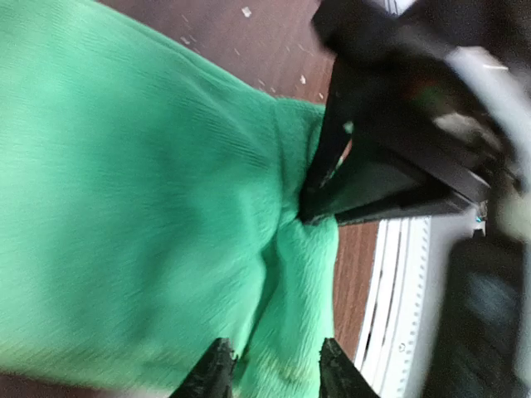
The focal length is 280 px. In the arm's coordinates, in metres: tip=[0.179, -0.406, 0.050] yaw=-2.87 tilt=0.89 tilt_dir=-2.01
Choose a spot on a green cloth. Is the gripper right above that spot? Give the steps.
Green cloth: at (153, 240)
Going straight down, the gripper lands at: (232, 334)
Error right in the image: about -0.037 m
Error up in the image: about 0.040 m
Image right, in the arm's axes = (cos(yaw), sin(yaw)) = (cos(-2.87), sin(-2.87)) = (-0.963, -0.268)
Image up, in the arm's axes = (-sin(yaw), cos(yaw)) = (0.268, -0.963)
Move = error right * image right + error up * image up = -0.037 * (-0.963, -0.268) + 0.040 * (0.268, -0.963) = (0.046, -0.029) m
Goal = tip + move = (0.179, -0.406) + (0.046, -0.029) = (0.225, -0.435) m
Distance to move = sqrt(0.046^2 + (-0.029)^2) = 0.054 m
Lined up (within 0.02 m)? 0.054 >= 0.02, so no
